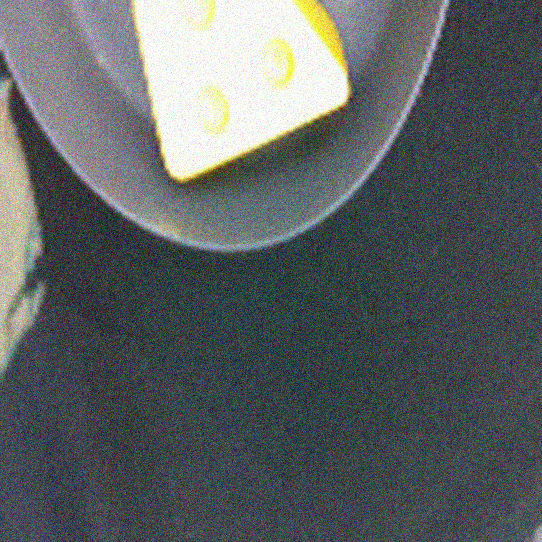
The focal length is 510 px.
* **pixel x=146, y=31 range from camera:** 13.6 cm
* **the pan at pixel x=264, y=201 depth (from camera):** 15.3 cm
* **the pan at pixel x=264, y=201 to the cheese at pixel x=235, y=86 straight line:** 2.6 cm
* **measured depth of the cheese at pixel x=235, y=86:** 14.2 cm
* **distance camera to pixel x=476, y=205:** 17.2 cm
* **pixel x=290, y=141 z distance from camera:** 16.0 cm
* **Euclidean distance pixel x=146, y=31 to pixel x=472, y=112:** 9.9 cm
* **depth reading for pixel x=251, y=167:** 15.9 cm
